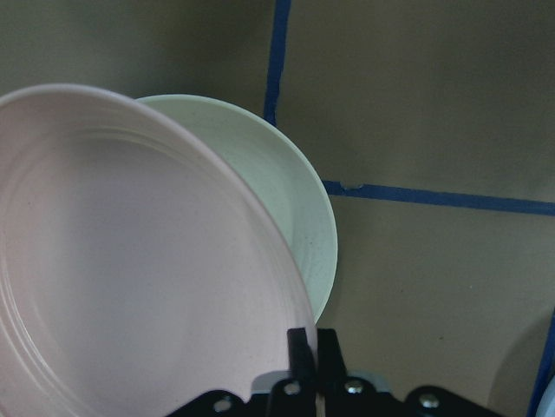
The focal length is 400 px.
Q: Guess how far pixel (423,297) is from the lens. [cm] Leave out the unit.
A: 31.0
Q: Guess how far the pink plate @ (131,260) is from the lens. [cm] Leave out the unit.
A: 17.9
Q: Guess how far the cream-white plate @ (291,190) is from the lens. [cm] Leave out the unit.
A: 27.0
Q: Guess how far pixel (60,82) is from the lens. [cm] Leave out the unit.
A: 26.1
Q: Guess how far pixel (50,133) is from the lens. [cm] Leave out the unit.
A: 17.2
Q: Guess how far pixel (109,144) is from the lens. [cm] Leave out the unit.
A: 17.0
